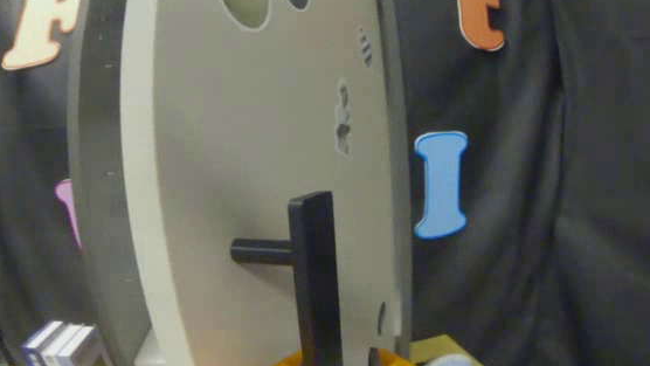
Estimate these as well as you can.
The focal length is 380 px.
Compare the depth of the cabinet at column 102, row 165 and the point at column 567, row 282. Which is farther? the point at column 567, row 282
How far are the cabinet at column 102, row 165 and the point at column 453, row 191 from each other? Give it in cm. 84.3 cm
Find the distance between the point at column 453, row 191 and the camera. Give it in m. 0.993 m
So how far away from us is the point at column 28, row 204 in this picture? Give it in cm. 73.5 cm
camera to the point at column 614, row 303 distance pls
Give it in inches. 33.3 in
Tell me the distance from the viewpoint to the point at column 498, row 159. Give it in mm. 1016 mm
